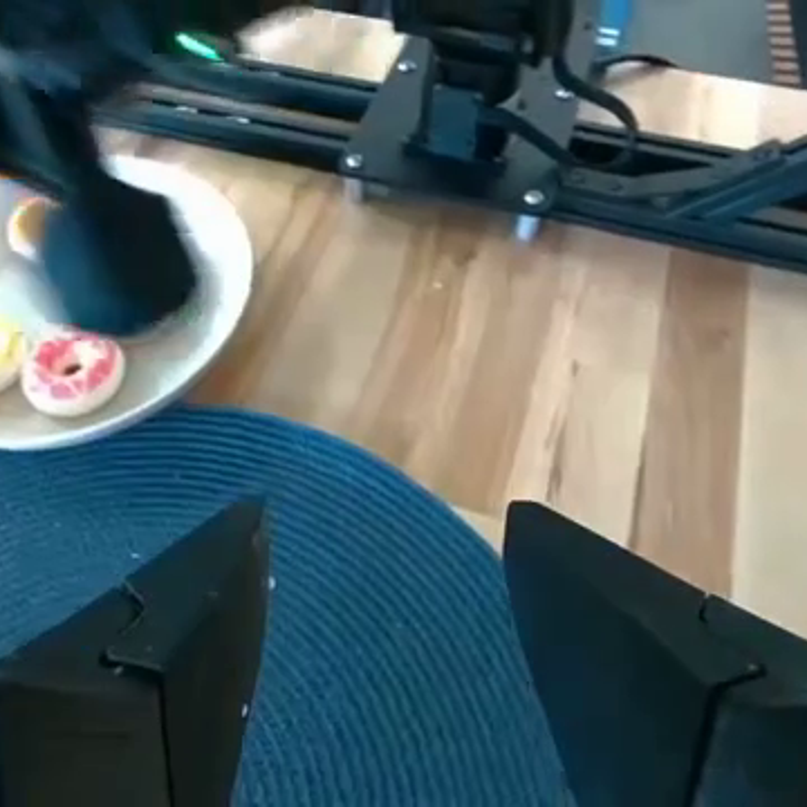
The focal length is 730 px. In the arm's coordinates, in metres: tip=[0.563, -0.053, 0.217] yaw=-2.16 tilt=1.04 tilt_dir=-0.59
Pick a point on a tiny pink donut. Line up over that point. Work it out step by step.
Tiny pink donut: at (75, 370)
Spot straight below the gripper: below the image
Offset right in the image ≈ -0.143 m
Offset up in the image ≈ 0.190 m
Image right, in the arm's axes = (cos(yaw), sin(yaw)) = (cos(-2.16), sin(-2.16)) = (-0.556, -0.831)
Image up, in the arm's axes = (-sin(yaw), cos(yaw)) = (0.831, -0.556)
Move = offset right * image right + offset up * image up = -0.143 * (-0.556, -0.831) + 0.190 * (0.831, -0.556) = (0.237, 0.013) m
New position = tip + move = (0.563, -0.053) + (0.237, 0.013) = (0.800, -0.040) m
Length of the move = sqrt(0.237^2 + 0.013^2) = 0.237 m
Lined up before the move (within 0.02 m)? 0.237 >= 0.02, so no
